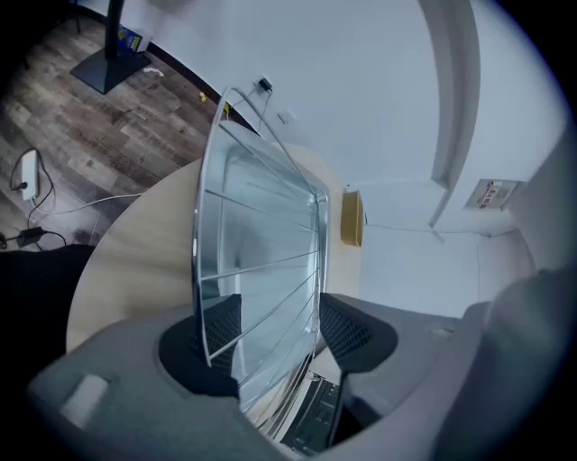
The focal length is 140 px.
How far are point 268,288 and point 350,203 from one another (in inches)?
13.09

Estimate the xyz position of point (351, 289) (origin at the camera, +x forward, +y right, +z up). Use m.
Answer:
(0.523, 0.282, -0.262)

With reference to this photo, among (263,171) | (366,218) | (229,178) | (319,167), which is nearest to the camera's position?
(229,178)

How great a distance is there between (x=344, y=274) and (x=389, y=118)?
938mm

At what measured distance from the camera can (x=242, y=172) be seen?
114 mm

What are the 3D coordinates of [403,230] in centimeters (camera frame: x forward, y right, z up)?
(129.6, 137.0, -2.9)

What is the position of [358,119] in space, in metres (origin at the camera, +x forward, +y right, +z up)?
(0.657, 0.456, 0.685)

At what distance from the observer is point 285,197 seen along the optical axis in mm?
147

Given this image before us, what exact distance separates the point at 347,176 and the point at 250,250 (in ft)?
4.161

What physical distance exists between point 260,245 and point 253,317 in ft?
0.239

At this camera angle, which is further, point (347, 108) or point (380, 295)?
point (380, 295)

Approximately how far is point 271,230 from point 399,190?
1.390 m

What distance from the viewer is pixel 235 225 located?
11.2 centimetres

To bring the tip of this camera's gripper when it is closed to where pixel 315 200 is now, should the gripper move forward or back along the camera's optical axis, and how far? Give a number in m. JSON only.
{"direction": "forward", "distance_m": 0.124}

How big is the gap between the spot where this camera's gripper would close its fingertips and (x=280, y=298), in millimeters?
42

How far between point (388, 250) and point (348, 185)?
0.890 m

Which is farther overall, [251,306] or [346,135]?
[346,135]

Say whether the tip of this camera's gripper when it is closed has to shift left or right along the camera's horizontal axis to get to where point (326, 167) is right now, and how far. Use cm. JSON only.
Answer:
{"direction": "right", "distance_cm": 8.8}

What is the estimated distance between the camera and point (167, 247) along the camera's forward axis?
3.00 inches

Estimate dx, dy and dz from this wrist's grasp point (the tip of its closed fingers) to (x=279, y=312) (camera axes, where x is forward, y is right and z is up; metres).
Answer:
(0.030, -0.014, -0.042)

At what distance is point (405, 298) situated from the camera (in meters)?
1.076

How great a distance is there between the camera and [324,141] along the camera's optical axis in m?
0.897

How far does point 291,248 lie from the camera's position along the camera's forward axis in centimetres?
15.4

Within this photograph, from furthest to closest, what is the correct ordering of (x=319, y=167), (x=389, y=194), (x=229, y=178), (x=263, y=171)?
(x=389, y=194), (x=319, y=167), (x=263, y=171), (x=229, y=178)

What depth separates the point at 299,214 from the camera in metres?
0.165

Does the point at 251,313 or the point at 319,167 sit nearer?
the point at 251,313

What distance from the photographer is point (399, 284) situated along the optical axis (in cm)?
116.1
